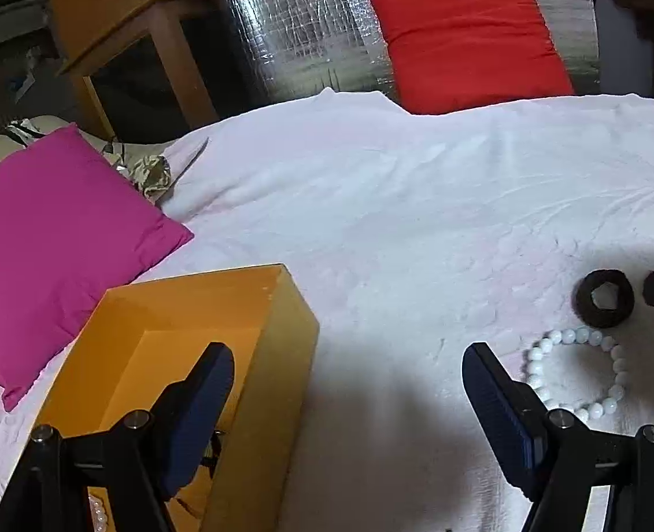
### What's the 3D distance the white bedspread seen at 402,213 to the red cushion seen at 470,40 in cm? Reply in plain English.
approx 56.5 centimeters

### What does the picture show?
Two black robot grippers work over a white-sheeted surface with an orange box, a white bead bracelet, dark rings and bright cushions around.

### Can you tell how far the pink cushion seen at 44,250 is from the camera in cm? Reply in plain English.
Approximately 37.1 centimeters.

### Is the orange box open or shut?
Open at the top

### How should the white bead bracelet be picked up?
Grip it gently by a few beads and lift slowly so the string isn't strained.

